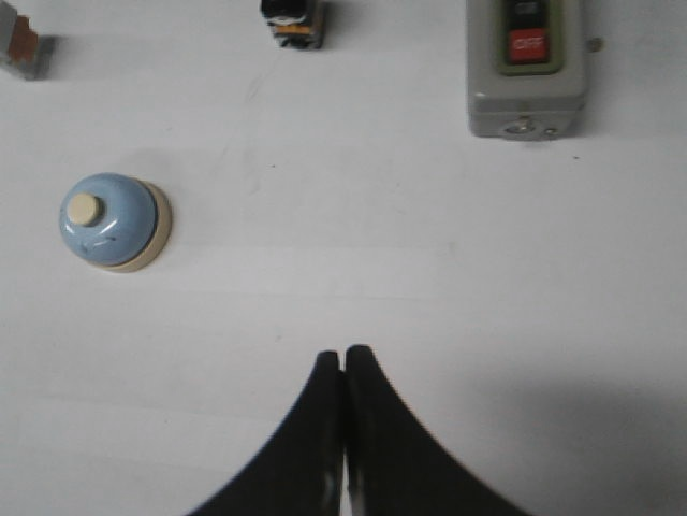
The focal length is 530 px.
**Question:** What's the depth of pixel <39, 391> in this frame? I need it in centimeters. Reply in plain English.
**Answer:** From the lens, pixel <39, 391> is about 33.2 cm away.

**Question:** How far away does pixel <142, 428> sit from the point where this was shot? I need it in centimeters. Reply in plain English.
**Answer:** The z-distance from the camera to pixel <142, 428> is 31.6 cm.

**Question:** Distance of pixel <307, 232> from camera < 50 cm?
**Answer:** yes

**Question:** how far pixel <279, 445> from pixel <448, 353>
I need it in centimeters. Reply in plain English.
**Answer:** The distance separating pixel <279, 445> and pixel <448, 353> is roughly 23.4 cm.

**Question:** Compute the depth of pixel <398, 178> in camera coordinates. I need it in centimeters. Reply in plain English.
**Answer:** Pixel <398, 178> sits 32.6 cm from the camera.

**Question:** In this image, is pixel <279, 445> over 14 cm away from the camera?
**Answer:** no

